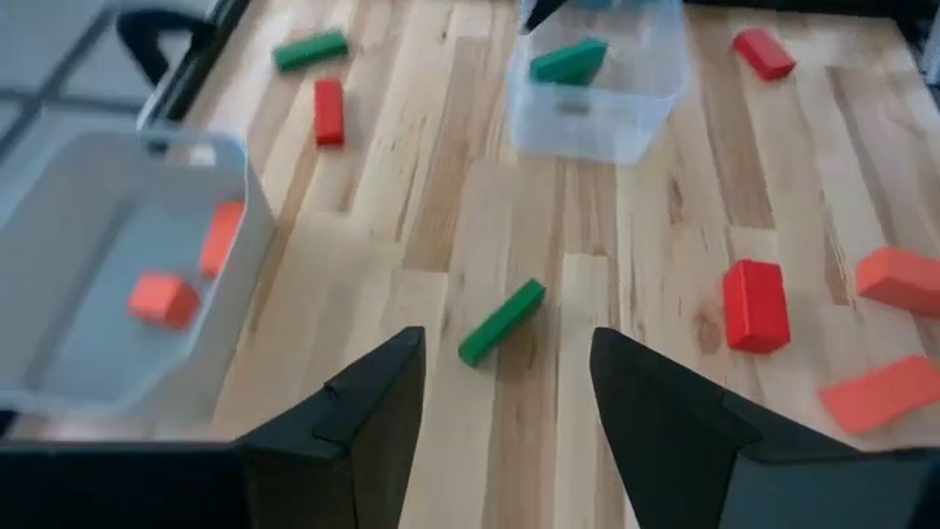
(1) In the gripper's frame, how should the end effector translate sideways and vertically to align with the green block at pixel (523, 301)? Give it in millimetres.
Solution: right by 24 mm, down by 79 mm
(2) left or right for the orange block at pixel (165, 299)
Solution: left
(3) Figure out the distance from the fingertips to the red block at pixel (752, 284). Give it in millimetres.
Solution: ~293 mm
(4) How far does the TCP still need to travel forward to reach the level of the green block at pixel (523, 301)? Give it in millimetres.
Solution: ~207 mm
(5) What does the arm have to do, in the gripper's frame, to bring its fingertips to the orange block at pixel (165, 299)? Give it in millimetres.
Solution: left by 223 mm, down by 75 mm, forward by 201 mm
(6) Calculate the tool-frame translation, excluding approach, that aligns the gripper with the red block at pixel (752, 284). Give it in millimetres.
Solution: right by 187 mm, down by 69 mm
